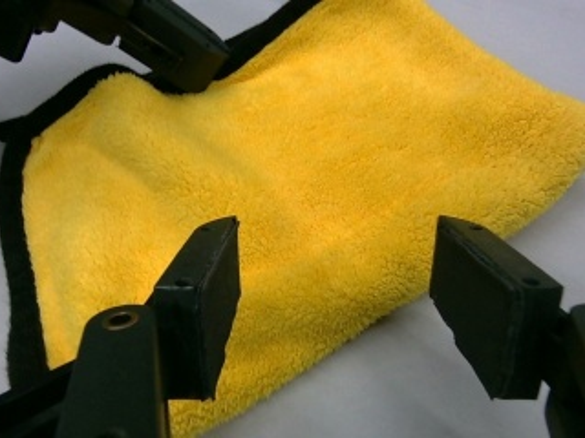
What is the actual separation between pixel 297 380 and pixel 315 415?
1.2 centimetres

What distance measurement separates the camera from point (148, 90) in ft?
0.595

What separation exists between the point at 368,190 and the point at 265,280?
0.055 metres

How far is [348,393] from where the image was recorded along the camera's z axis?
120mm

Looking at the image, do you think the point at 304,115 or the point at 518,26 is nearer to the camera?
the point at 304,115

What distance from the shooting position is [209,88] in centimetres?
18.9

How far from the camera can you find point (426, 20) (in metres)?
0.183

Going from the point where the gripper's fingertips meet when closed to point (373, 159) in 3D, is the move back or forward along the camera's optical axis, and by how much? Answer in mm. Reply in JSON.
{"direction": "forward", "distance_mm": 47}

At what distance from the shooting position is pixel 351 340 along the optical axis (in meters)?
0.113

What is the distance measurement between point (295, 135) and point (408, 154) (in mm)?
49

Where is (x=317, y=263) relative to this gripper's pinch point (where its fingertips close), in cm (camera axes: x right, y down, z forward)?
(-0.4, 0.7, 1.0)

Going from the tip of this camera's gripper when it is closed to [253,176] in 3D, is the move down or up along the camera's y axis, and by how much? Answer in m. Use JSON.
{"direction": "up", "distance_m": 0.024}

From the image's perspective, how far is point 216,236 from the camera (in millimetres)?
91

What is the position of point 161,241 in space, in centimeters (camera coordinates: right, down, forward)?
(-4.7, 0.8, 14.5)

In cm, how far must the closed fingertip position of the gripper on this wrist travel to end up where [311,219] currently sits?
3.5

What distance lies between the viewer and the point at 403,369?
121mm

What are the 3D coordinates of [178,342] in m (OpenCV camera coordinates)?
(-0.020, 0.022, 0.070)

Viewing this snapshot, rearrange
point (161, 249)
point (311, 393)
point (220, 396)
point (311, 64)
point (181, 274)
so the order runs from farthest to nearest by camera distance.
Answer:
point (311, 64)
point (161, 249)
point (311, 393)
point (220, 396)
point (181, 274)

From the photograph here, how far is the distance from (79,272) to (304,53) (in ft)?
0.455

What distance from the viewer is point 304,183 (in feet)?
0.525

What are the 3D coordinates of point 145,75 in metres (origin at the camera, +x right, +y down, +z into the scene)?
(-0.072, -0.070, 0.195)

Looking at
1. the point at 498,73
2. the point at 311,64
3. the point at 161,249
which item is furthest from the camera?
the point at 311,64

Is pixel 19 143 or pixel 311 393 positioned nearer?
pixel 311 393

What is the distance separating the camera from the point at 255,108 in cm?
18.2

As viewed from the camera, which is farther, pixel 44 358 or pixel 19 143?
pixel 19 143

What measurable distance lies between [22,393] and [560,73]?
0.737 feet

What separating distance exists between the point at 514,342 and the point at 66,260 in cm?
13.7
